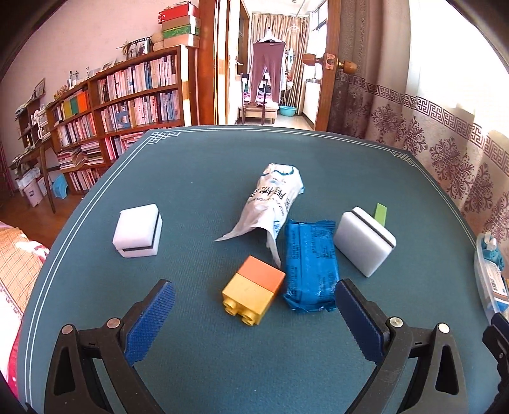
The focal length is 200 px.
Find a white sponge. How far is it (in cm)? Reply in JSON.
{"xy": [361, 238], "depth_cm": 16.1}
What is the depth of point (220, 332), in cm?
13.6
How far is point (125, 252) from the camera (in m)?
0.168
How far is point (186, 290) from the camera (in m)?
0.159
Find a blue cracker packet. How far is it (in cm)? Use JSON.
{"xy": [311, 279], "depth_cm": 14.8}
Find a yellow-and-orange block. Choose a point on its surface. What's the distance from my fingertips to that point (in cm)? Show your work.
Where the fingertips would meet: pixel (255, 275), depth ≈ 13.1 cm
Yellow-and-orange block: pixel (248, 295), depth ≈ 12.9 cm
Forward = object depth − fingertip depth = 12.9 − 13.1 = -0.2 cm
Right of the fingertips ≈ -0.5 cm
Down from the fingertips ≈ 1.4 cm
Total distance = √(forward² + right² + down²) = √((-0.2)² + (-0.5)² + 1.4²) = 1.5 cm
